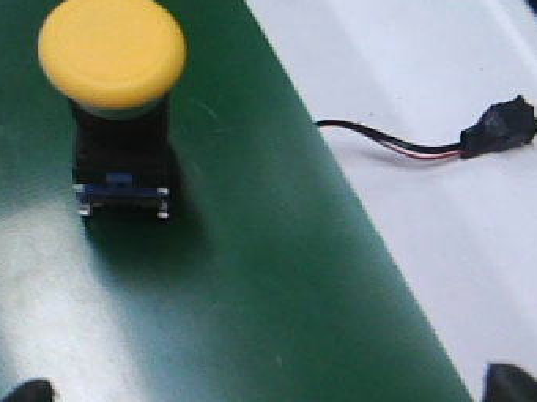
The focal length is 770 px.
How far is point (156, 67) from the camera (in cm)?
19.0
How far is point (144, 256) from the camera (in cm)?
25.6
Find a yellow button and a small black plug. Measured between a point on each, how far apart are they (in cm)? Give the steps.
Yellow button: pixel (109, 41), depth: about 19.1 cm
Small black plug: pixel (509, 126), depth: about 37.1 cm
Offset in the image plane: about 15.5 cm
Depth offset = 37.1 - 19.1 = 18.0 cm
Straight-line distance = sqrt(offset in the image plane^2 + depth offset^2) = sqrt(15.5^2 + 18.0^2) = 23.8 cm
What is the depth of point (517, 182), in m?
0.372
